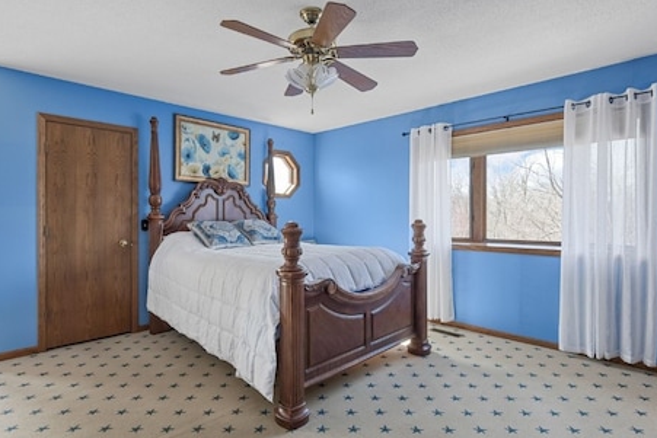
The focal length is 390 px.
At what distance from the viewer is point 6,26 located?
8.13ft

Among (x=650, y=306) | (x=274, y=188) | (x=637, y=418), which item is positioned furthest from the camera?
(x=274, y=188)

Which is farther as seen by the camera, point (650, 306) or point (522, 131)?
point (522, 131)

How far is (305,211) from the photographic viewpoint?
5.68 metres

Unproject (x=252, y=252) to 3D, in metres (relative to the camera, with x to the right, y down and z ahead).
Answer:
(-0.68, 0.31, 3.45)

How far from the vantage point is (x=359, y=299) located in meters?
2.75

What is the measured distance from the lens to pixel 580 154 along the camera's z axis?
3.32 m

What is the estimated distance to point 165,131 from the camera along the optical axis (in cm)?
420

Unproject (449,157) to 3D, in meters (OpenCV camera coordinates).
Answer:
(1.26, -0.63, 4.14)

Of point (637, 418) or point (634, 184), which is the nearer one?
point (637, 418)

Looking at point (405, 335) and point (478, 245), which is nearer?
point (405, 335)

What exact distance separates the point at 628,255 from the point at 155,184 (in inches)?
167

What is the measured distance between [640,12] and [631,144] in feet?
3.49

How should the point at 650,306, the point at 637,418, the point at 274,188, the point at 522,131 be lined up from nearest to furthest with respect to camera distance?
the point at 637,418 → the point at 650,306 → the point at 522,131 → the point at 274,188

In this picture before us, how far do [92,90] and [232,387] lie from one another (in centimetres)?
305

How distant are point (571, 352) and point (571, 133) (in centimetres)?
187

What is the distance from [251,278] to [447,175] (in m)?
2.53

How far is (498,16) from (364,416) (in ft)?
8.38

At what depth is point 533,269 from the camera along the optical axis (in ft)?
12.1

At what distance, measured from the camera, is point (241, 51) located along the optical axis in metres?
2.87

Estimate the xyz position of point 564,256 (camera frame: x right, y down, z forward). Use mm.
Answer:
(2007, 330, 3364)

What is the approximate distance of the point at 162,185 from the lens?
4145 millimetres

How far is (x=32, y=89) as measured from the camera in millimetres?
3335
